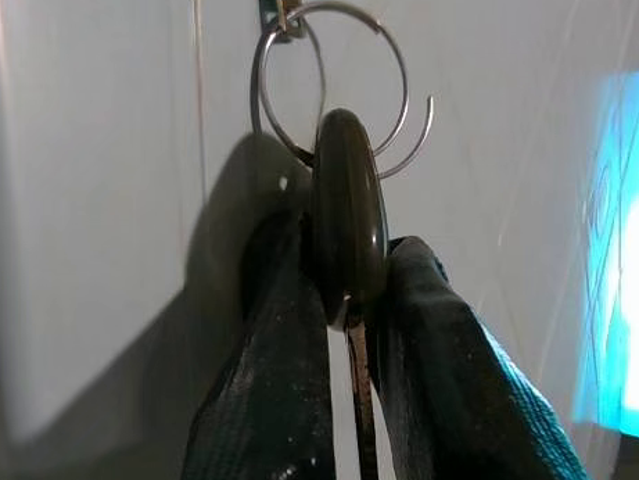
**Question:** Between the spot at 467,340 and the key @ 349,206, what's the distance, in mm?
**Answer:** 27

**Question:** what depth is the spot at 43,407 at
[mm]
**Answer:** 70

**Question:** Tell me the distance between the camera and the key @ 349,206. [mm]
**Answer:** 84

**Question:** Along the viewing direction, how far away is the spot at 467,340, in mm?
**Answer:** 68

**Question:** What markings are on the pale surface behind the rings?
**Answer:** Thin scratches and lines.

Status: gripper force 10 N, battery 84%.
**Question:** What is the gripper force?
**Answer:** The gripper force is 10 N.

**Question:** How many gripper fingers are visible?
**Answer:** There are two gripper fingers visible.

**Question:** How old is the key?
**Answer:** Can't tell from a photo.

